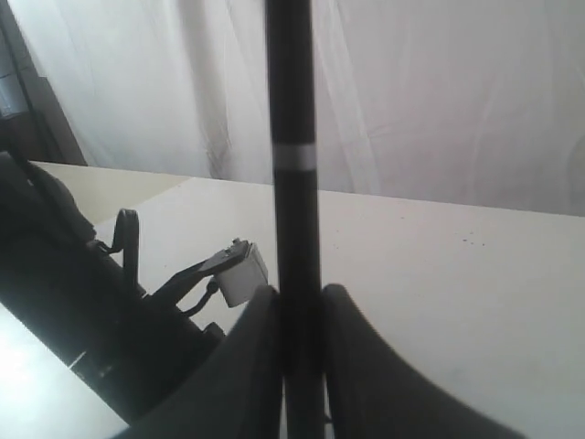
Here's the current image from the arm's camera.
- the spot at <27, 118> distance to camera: 2.373m
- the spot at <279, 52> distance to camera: 0.087m
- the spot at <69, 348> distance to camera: 0.249m
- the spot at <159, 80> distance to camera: 1.194m
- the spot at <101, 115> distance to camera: 1.611m
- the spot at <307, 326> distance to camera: 0.098m
